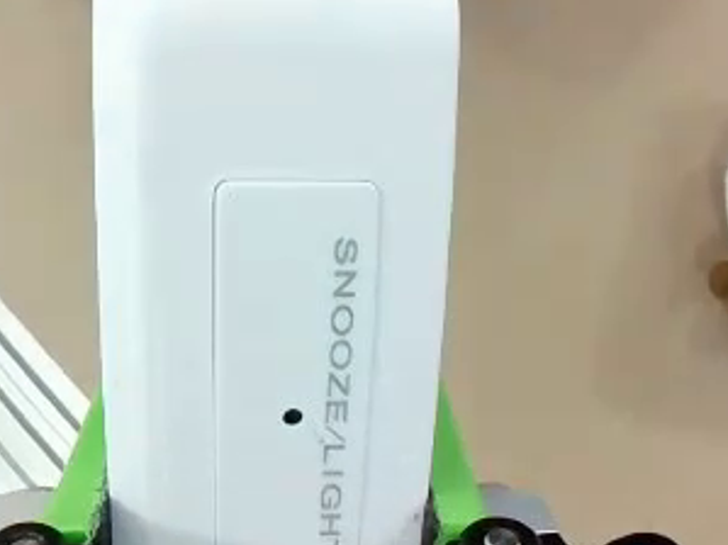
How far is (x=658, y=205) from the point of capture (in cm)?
41.5

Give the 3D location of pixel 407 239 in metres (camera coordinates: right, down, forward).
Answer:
(0.005, -0.004, 0.109)

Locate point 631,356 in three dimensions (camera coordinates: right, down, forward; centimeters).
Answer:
(12.9, 4.1, 41.1)

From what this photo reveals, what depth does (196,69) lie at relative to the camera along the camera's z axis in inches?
3.95

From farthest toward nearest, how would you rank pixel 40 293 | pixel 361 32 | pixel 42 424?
pixel 42 424, pixel 40 293, pixel 361 32

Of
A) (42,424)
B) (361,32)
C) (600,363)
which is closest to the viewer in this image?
(361,32)

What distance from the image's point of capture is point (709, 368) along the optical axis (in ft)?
1.330

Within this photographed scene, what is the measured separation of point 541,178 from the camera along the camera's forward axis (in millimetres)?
424

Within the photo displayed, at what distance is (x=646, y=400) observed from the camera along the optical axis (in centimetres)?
40.9

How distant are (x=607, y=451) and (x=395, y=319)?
329mm

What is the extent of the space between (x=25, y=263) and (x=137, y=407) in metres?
0.382

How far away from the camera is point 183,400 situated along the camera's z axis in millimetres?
111

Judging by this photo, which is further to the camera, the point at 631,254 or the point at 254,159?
the point at 631,254

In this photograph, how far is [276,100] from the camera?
0.102 metres

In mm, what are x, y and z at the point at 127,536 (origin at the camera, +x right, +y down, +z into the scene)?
(-32, 37, 117)

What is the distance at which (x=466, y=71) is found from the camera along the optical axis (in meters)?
0.433

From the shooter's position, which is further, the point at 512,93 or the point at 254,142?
the point at 512,93

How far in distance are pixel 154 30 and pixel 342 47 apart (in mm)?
22

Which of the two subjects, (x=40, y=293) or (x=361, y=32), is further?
(x=40, y=293)

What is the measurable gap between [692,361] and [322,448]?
0.335 metres

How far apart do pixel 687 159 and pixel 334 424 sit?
1.145 feet

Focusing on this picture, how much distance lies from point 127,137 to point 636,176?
1.166ft

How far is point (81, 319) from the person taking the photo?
0.454m
